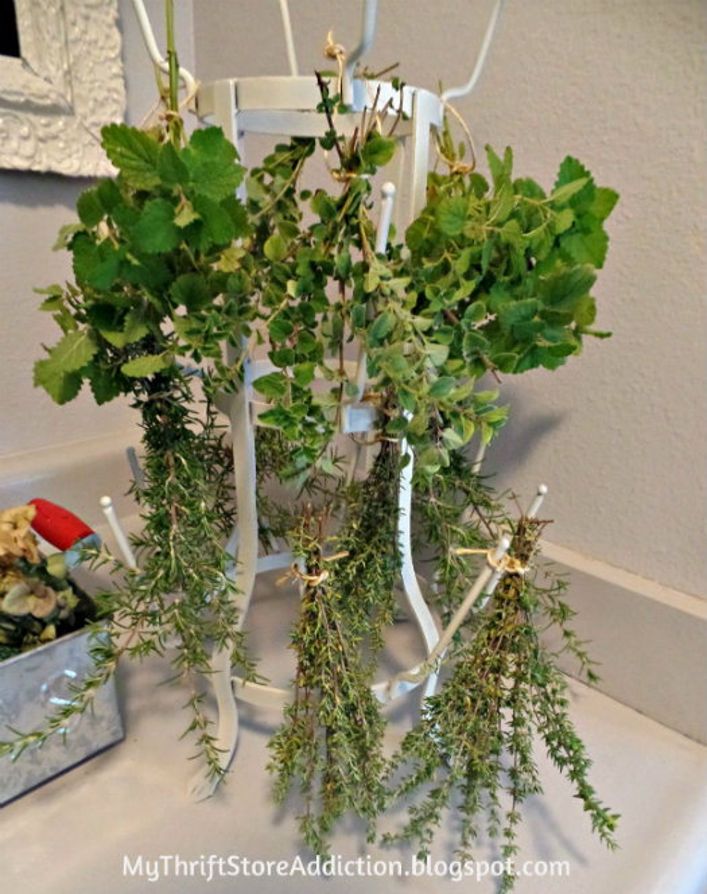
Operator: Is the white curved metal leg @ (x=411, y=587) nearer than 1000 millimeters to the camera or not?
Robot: yes
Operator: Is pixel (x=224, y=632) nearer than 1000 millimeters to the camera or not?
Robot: yes
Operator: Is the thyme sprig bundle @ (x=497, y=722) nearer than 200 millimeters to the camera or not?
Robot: no
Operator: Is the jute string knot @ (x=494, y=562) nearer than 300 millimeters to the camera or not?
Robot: no
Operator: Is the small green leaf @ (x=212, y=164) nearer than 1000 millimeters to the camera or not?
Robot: yes
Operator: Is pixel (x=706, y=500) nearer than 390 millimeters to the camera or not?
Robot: no
